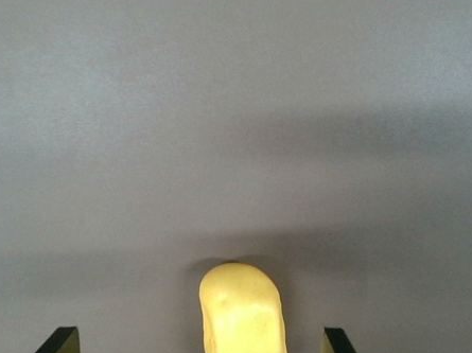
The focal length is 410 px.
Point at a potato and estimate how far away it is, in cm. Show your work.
Pixel: (244, 330)
Opposite edges: (203, 332), (284, 325)
Size in pixels = √((284 - 203)² + (332 - 325)²) = 81 px
Real size ≈ 4.8 cm
Depth = focal length · real size / size in pixels = 410 · 4.8 / 81 = 24.3 cm
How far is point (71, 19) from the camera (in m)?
0.256
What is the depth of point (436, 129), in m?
0.264
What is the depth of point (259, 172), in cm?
27.2
